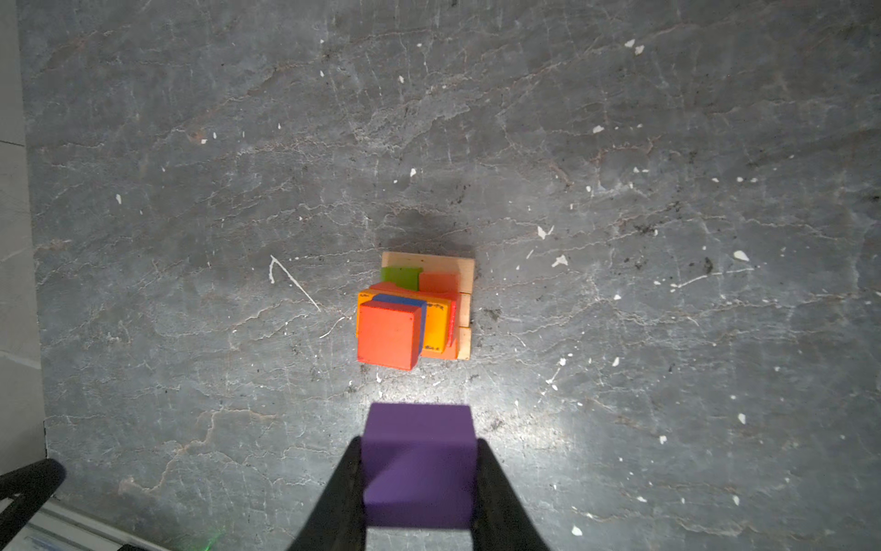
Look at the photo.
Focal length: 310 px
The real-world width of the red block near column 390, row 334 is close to 32 mm.
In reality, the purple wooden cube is 30 mm wide.
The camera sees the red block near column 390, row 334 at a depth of 158 mm.
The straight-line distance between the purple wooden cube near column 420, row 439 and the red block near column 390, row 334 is 80 mm.
